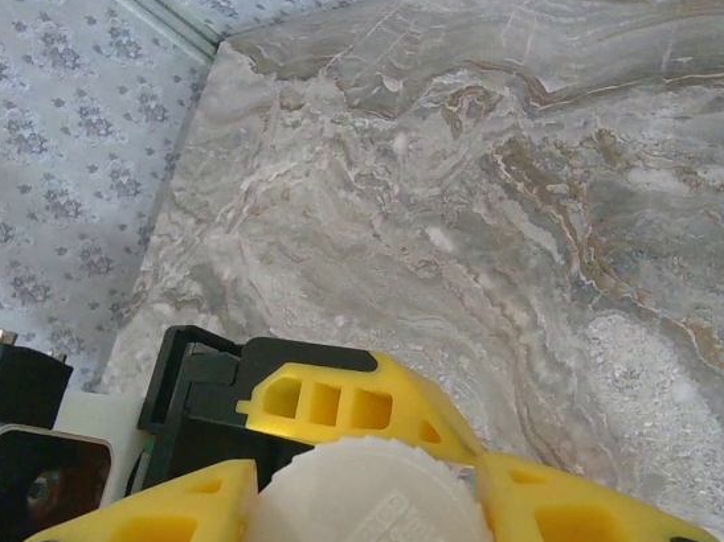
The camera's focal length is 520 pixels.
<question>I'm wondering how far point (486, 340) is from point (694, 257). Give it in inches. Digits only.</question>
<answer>5.5</answer>
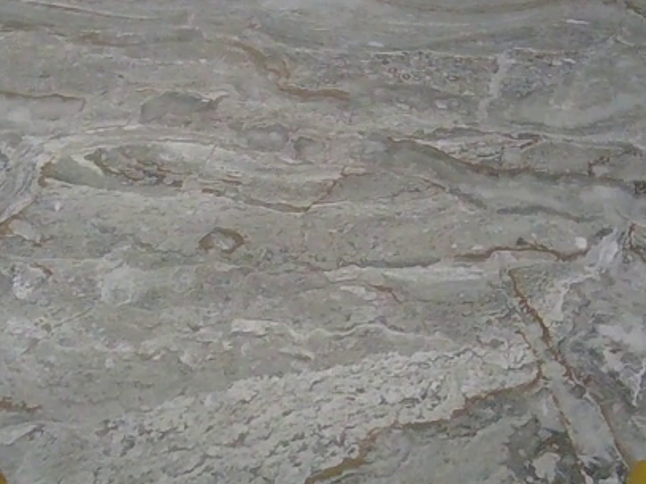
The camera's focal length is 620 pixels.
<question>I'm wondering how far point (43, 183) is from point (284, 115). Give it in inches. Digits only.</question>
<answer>3.8</answer>
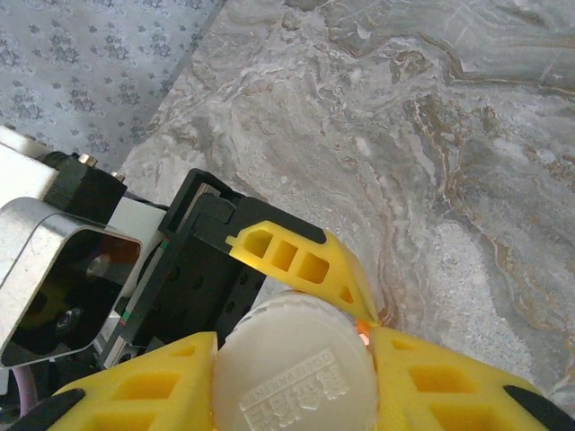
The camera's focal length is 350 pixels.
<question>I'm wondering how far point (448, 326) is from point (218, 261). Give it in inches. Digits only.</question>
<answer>10.3</answer>
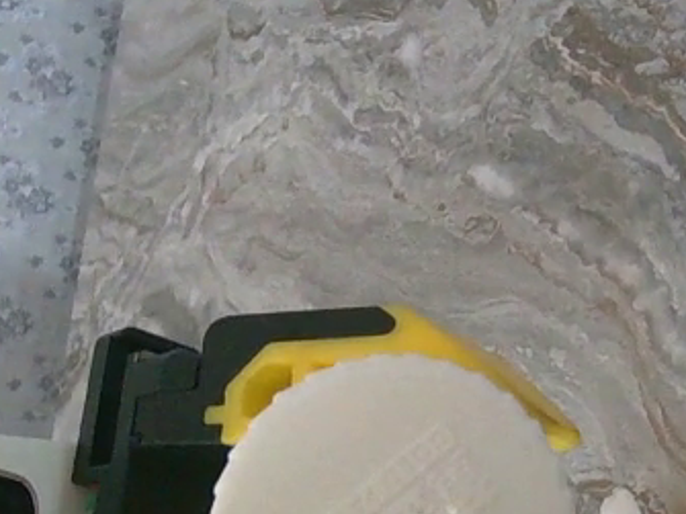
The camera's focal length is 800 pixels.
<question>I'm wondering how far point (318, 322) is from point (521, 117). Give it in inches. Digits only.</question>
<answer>11.7</answer>
